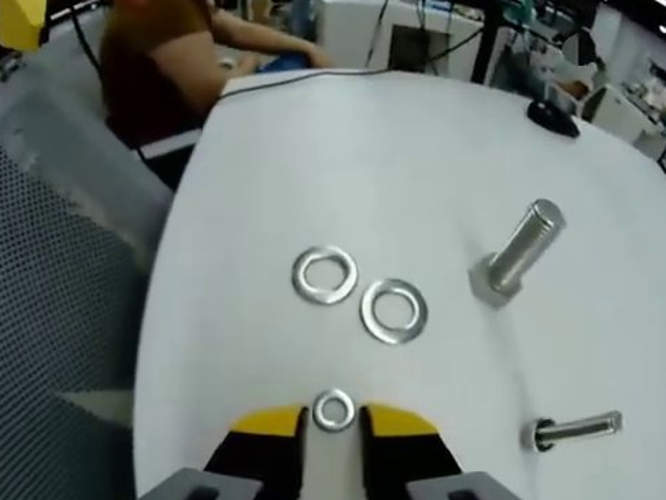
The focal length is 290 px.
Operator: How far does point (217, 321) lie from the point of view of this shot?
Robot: 14 cm.
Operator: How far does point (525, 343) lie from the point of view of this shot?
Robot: 14 cm.
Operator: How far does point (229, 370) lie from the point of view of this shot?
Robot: 13 cm.
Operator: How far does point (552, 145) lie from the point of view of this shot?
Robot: 28 cm.
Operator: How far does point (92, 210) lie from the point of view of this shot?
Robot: 14 cm.
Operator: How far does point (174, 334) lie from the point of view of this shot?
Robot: 14 cm.
